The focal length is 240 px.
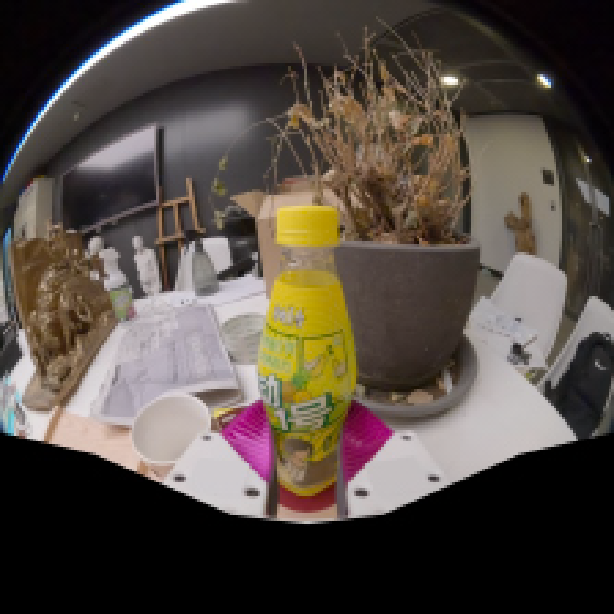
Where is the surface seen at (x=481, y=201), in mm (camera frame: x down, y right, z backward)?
(-1624, 2690, -2694)

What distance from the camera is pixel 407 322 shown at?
22.0 centimetres

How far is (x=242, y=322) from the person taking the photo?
43.7 centimetres

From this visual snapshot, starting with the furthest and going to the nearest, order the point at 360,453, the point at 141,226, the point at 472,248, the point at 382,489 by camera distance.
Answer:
the point at 141,226
the point at 472,248
the point at 360,453
the point at 382,489

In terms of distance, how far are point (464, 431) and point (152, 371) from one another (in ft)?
1.64

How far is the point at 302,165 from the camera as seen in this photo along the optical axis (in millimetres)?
2039

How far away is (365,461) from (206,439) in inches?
2.75

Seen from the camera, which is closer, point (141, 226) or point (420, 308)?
point (420, 308)

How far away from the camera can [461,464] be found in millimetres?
175

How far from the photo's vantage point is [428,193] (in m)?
0.23

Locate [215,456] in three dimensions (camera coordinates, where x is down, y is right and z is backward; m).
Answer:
(0.061, -0.038, -0.078)

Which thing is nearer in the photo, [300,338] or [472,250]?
[300,338]

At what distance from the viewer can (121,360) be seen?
37.8cm

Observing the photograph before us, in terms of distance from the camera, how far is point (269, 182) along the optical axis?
203.9 cm

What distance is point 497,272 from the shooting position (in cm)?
275.1

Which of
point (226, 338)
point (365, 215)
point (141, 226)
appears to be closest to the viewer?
point (365, 215)

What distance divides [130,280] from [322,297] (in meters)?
2.70

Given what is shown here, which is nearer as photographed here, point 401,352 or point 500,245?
point 401,352

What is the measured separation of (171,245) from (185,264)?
804 millimetres

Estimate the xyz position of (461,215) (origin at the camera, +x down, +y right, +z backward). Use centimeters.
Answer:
(-139.3, 236.2, -291.0)

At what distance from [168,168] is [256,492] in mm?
2537

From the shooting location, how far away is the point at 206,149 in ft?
5.76

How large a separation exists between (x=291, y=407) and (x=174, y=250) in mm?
2430
